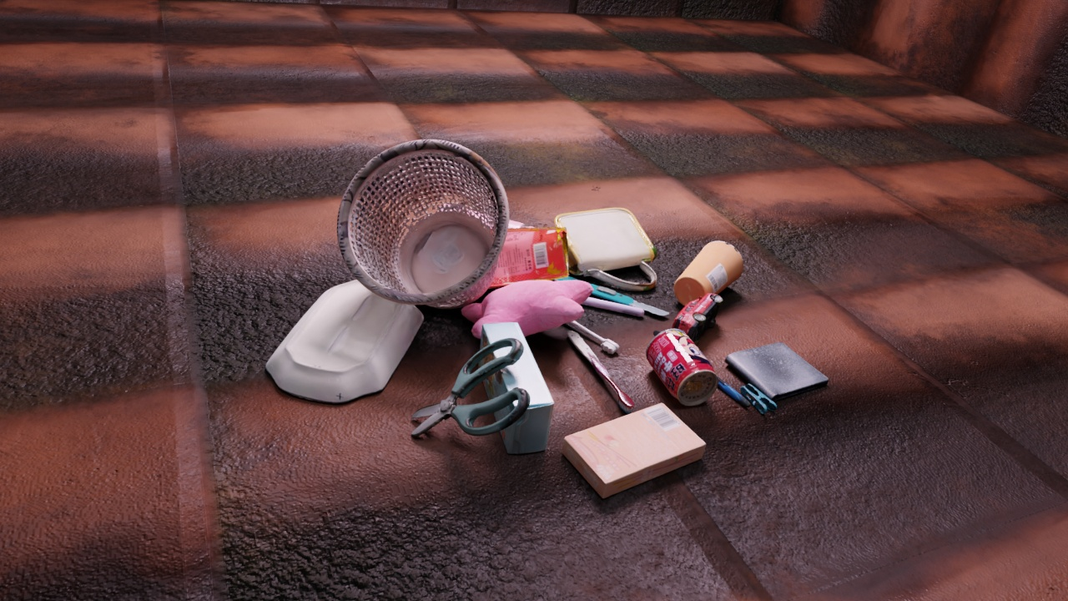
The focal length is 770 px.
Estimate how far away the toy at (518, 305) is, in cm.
110.1
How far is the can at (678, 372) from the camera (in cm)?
103.5
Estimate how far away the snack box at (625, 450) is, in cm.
91.8
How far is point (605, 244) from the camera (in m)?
1.268
